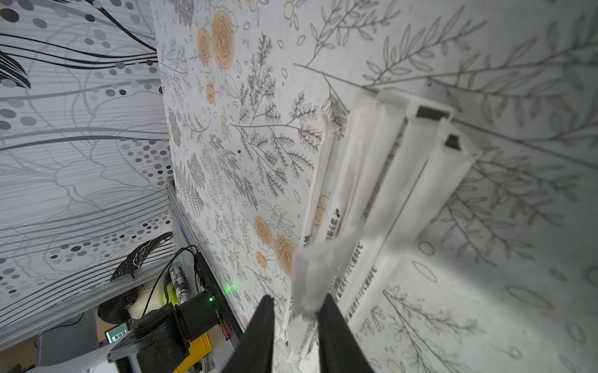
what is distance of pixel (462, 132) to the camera 7.3 centimetres
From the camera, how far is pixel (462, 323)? 8.9 centimetres
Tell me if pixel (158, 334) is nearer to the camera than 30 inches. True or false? true
